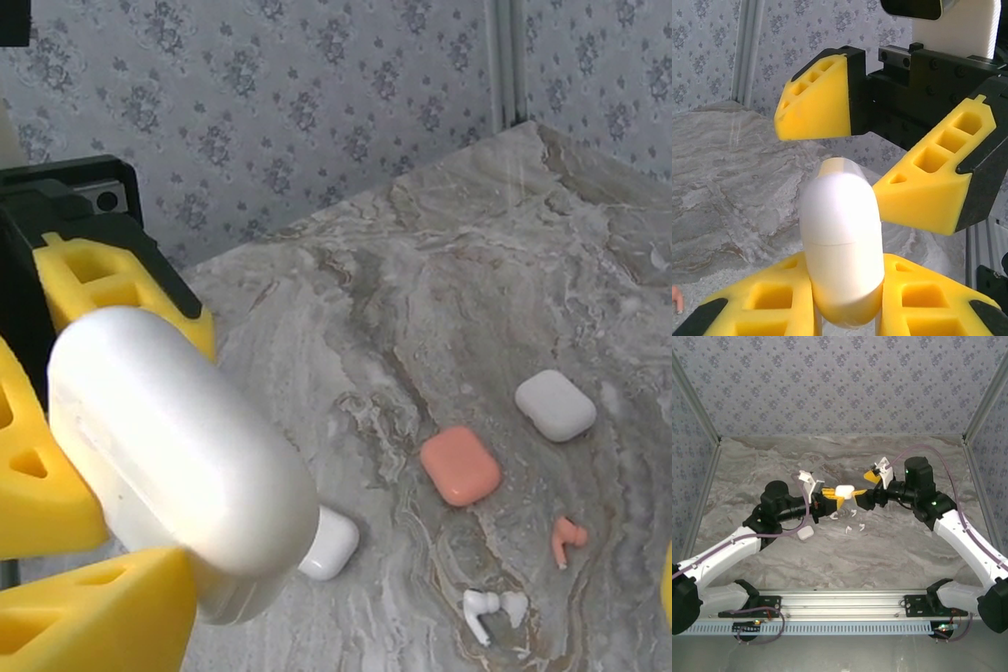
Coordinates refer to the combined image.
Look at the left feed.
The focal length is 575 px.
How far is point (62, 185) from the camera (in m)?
0.150
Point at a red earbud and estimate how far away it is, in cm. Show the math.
Location: (564, 537)
Edges: (553, 552), (575, 525)
Apparent size = sqrt((575 - 553)^2 + (552 - 525)^2) = 35 px
Real size ≈ 2.3 cm
Depth = focal length * real size / apparent size = 575 * 2.3 / 35 = 37.8 cm
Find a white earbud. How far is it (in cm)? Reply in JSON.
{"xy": [492, 608], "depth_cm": 34.6}
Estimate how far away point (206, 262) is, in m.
0.679
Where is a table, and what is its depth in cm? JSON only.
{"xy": [392, 309], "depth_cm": 56.5}
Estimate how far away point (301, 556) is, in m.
0.095
